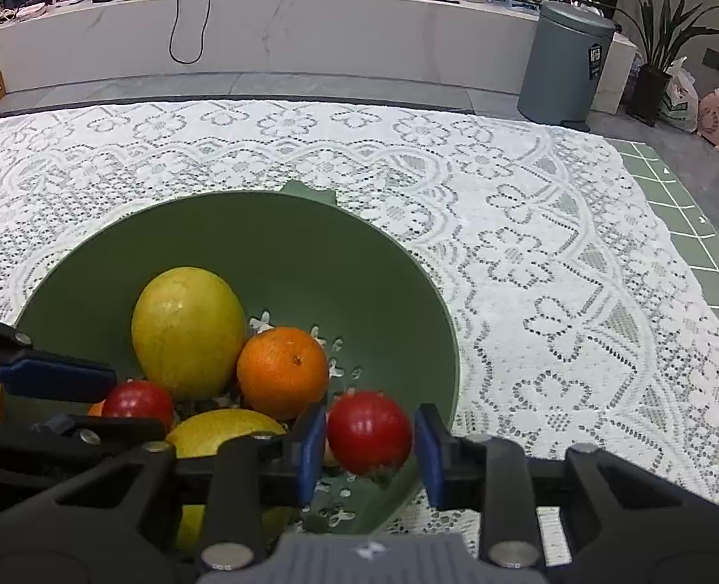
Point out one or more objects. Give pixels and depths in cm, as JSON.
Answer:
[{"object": "green colander bowl", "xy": [249, 200], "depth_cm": 25.0}]

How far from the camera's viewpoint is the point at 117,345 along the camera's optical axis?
24.0cm

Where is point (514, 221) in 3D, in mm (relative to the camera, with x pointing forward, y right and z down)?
(385, 127, -58)

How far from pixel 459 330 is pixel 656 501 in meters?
0.235

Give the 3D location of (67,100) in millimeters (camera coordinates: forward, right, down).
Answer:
(1458, -1073, -704)

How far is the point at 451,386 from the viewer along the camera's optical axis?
0.582 ft

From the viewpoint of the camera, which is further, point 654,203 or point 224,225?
point 654,203

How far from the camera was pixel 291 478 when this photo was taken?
3.68 inches

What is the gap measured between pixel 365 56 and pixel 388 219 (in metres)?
1.370

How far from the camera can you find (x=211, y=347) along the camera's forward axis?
0.740 feet

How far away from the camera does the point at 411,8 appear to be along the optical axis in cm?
139.5

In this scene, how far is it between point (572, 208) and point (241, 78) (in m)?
1.446

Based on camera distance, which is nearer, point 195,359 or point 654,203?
point 195,359

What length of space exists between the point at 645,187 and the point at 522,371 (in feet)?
1.050

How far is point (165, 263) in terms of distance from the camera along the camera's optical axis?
25.0cm

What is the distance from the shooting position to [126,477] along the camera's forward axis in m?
0.080

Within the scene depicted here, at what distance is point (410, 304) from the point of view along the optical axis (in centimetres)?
22.3

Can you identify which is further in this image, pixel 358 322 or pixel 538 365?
pixel 538 365
